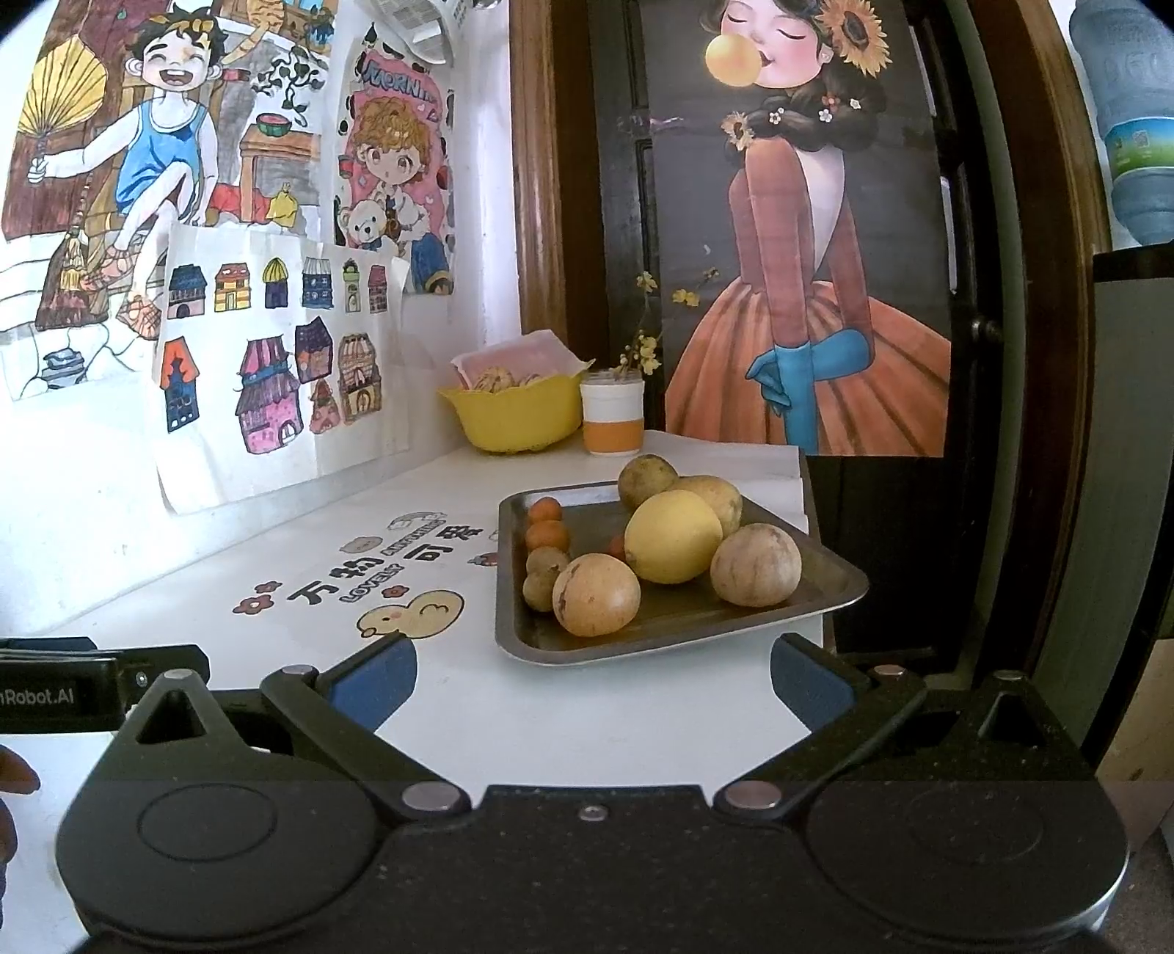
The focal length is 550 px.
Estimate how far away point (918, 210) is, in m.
0.826
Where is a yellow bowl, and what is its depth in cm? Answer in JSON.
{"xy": [536, 415], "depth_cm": 69.1}
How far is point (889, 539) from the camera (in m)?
1.039
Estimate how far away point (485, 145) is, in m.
0.763
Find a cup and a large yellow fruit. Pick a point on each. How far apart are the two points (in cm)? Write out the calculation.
Cup: pixel (613, 402), depth ≈ 67.5 cm
Large yellow fruit: pixel (674, 531), depth ≈ 31.8 cm
Gap in the image plane ≈ 14.3 cm
Depth gap = 67.5 − 31.8 = 35.7 cm
Distance = √(gap in the image plane² + depth gap²) = √(14.3² + 35.7²) = 38.5 cm
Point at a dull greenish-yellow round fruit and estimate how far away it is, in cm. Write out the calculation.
Position in the image: (650, 475)
Edge pixels: (619, 494), (668, 462)
Span in the image = √((668 − 619)² + (494 − 462)²) = 59 px
Real span ≈ 4.7 cm
Depth = focal length × real span ÷ span in the image = 550 × 4.7 ÷ 59 = 43.8 cm
